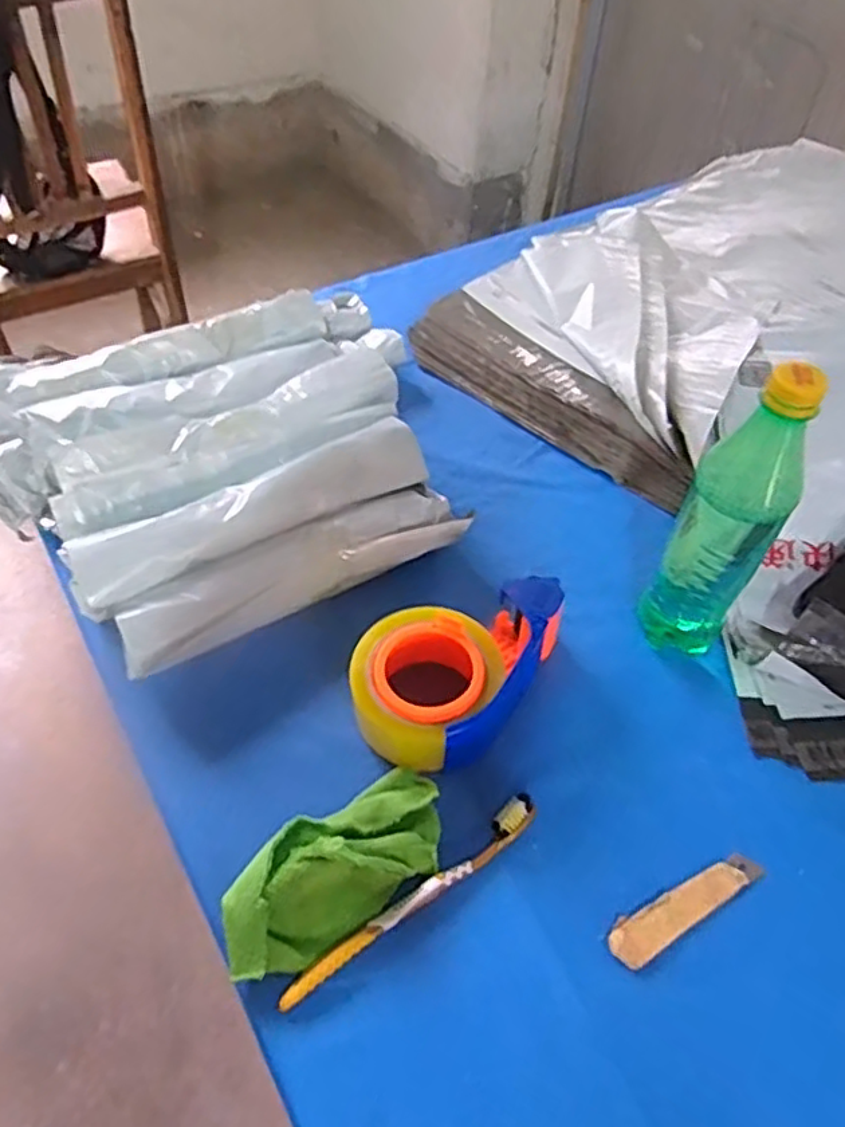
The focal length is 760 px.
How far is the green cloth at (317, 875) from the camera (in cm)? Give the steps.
Edges: (225, 948), (437, 788)
Actual size across the view ~ 15.9 cm
Apparent size = sqrt((437 - 225)**2 + (948 - 788)**2) = 266 px
Depth = focal length * actual size / apparent size = 760 * 15.9 / 266 = 45.4 cm
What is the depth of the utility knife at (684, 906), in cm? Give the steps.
Edges: (613, 957), (744, 857)
Actual size across the view ~ 10.0 cm
Apparent size = sqrt((744 - 613)**2 + (957 - 857)**2) = 165 px
Depth = focal length * actual size / apparent size = 760 * 10.0 / 165 = 46.1 cm
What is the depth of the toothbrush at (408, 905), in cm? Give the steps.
Edges: (282, 1012), (533, 802)
Actual size across the view ~ 19.4 cm
Apparent size = sqrt((533 - 282)**2 + (1012 - 802)**2) = 327 px
Depth = focal length * actual size / apparent size = 760 * 19.4 / 327 = 45.1 cm
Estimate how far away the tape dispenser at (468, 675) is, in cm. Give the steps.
Edges: (352, 651), (553, 651)
Actual size across the view ~ 14.1 cm
Apparent size = 553 - 352 = 201 px
Depth = focal length * actual size / apparent size = 760 * 14.1 / 201 = 53.3 cm
